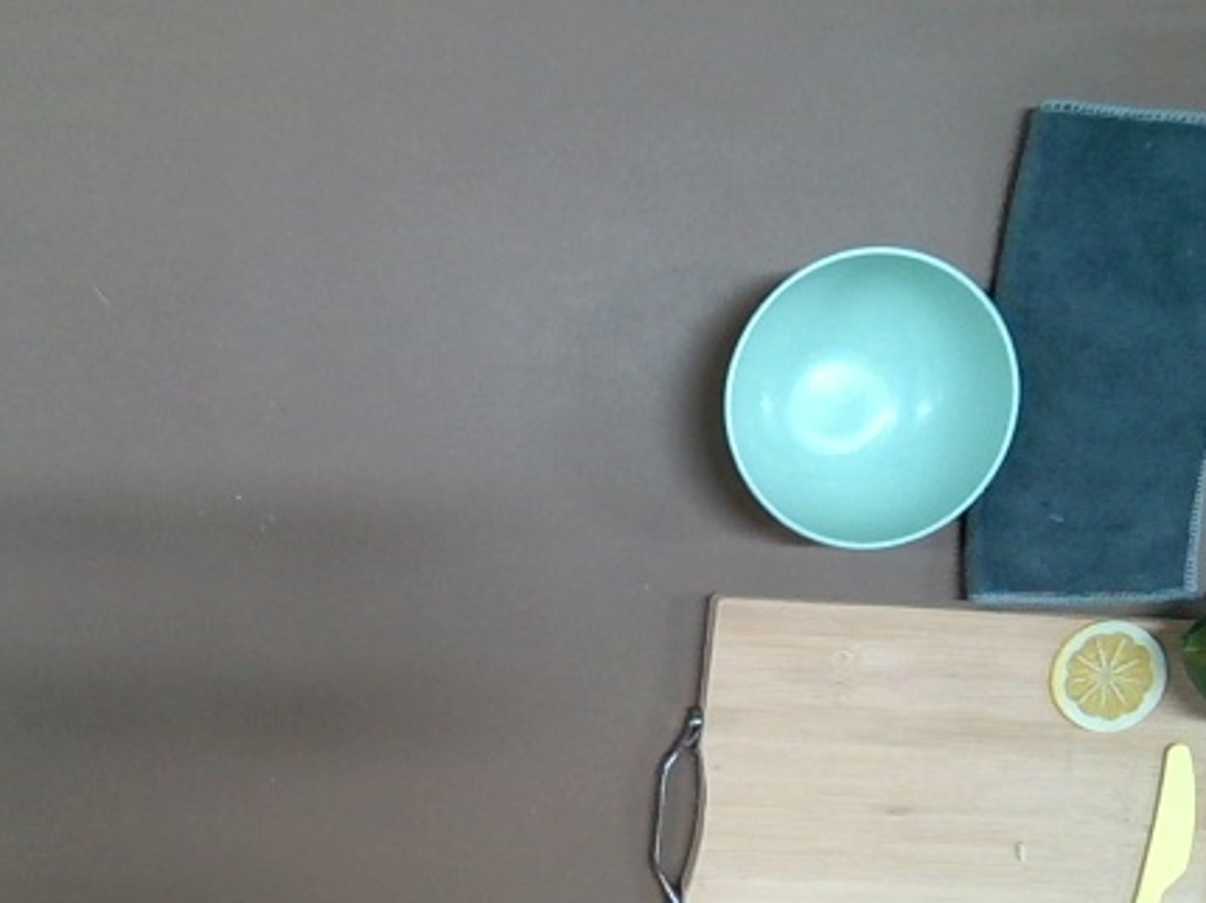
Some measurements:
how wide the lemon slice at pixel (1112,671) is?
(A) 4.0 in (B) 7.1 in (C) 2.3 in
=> C
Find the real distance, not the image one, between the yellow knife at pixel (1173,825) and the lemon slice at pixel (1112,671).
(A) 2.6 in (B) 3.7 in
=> B
